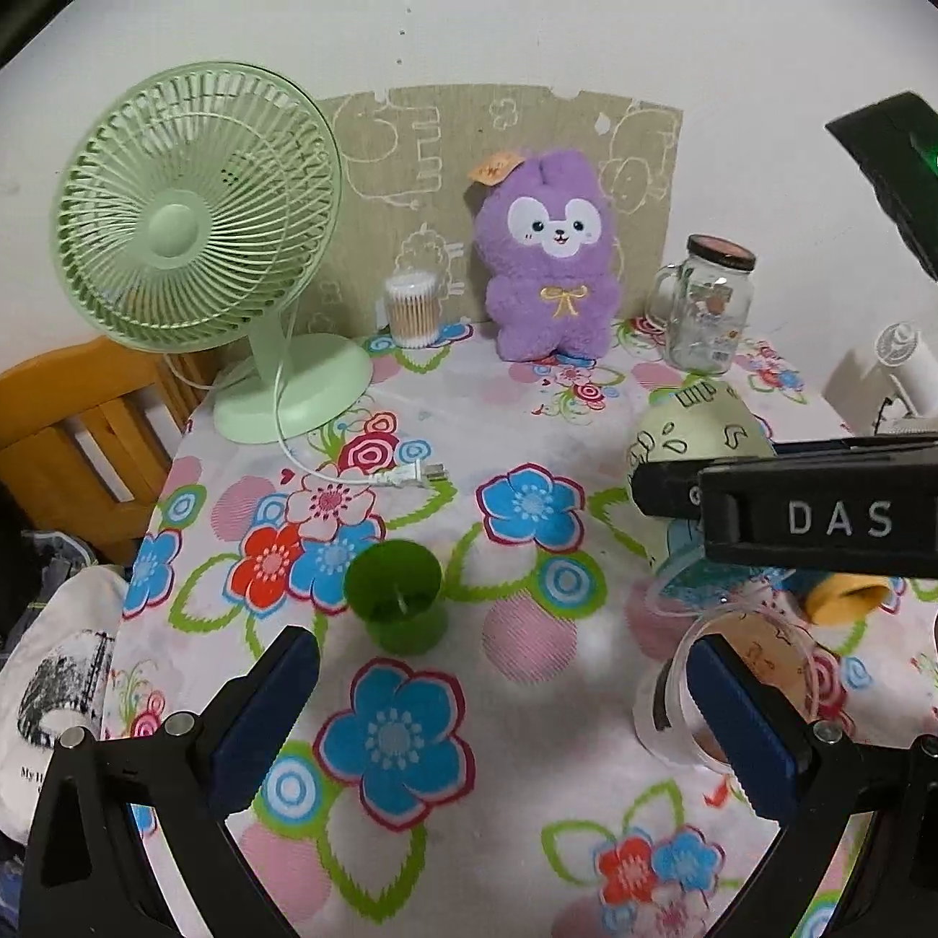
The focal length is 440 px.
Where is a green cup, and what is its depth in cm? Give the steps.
Position in the image: (393, 584)
Edge pixels: (389, 539), (400, 654)
Apparent span = sqrt((400 - 389)^2 + (654 - 539)^2) = 116 px
True span: about 6.4 cm
Distance from the camera = focal length * true span / apparent span = 440 * 6.4 / 116 = 24.3 cm
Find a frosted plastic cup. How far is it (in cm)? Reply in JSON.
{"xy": [674, 731], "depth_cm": 16.2}
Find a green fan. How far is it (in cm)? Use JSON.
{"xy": [197, 203], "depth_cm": 16.8}
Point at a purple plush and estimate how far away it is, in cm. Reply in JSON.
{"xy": [545, 232], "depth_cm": 35.4}
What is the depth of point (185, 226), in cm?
17.4
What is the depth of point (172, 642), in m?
0.231
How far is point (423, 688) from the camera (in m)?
0.226
